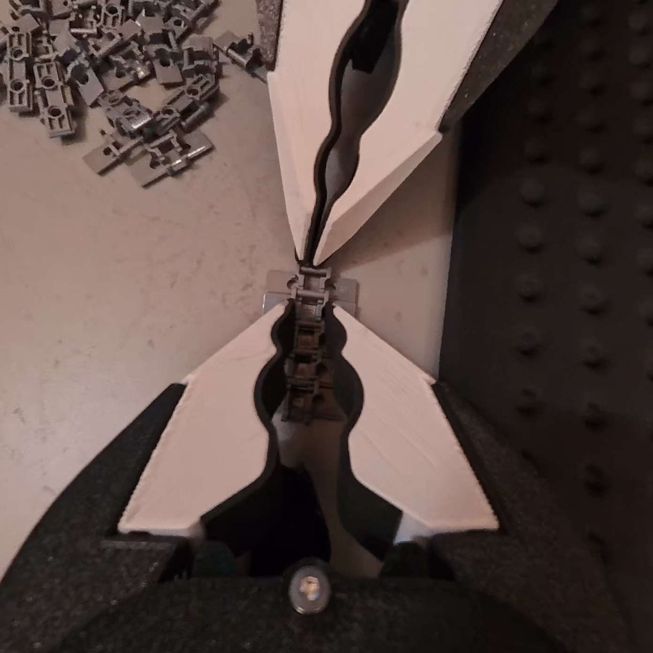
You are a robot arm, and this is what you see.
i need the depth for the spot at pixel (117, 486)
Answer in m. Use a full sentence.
Relative to the camera, the spot at pixel (117, 486) sits at a depth of 0.067 m.
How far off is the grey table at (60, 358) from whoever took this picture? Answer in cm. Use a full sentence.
Along the camera's viewing axis, the grey table at (60, 358) is 14.6 cm out.
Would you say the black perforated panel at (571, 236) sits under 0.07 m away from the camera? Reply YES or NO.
NO
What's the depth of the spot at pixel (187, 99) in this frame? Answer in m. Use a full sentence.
The spot at pixel (187, 99) has a depth from the camera of 0.180 m.
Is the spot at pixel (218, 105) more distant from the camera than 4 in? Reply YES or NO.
YES
